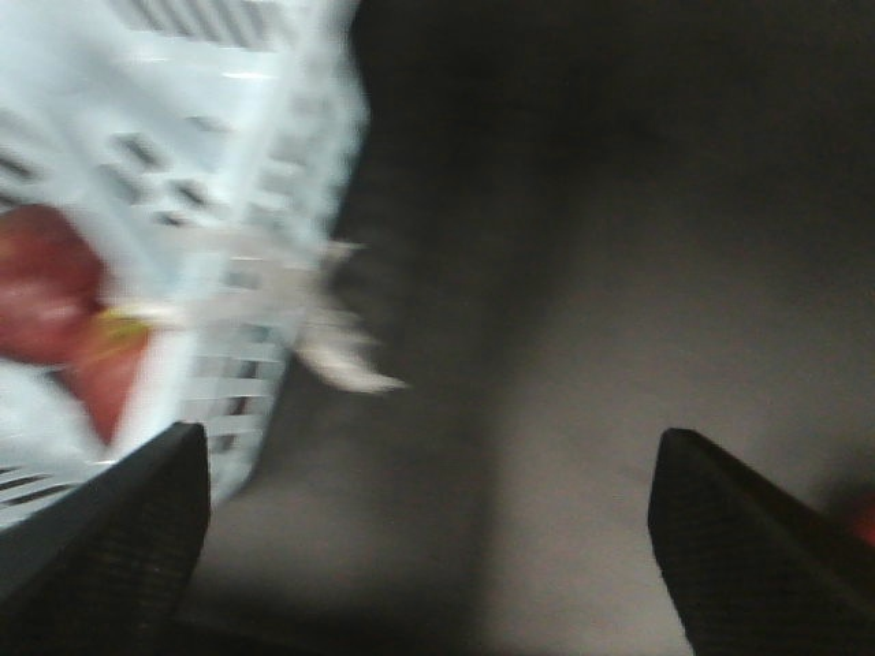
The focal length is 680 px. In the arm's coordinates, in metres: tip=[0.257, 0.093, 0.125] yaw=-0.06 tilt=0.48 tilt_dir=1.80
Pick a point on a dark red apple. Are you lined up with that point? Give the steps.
Dark red apple: pixel (107, 354)
Spot straight below the gripper: (496, 406)
Offset right in the picture ≈ -0.162 m
Offset up in the picture ≈ 0.020 m
Picture right, in the arm's axes = (cos(yaw), sin(yaw)) = (cos(-0.06), sin(-0.06)) = (0.998, -0.060)
Picture up, in the arm's axes = (-sin(yaw), cos(yaw)) = (0.060, 0.998)
Move = offset right * picture right + offset up * picture up = -0.162 * (0.998, -0.060) + 0.020 * (0.060, 0.998) = (-0.160, 0.030) m
Target = tip + move = (0.257, 0.093) + (-0.160, 0.030) = (0.097, 0.123) m
Length of the move = sqrt((-0.160)^2 + 0.030^2) = 0.163 m
Lined up (within 0.02 m)? 0.163 >= 0.02, so no
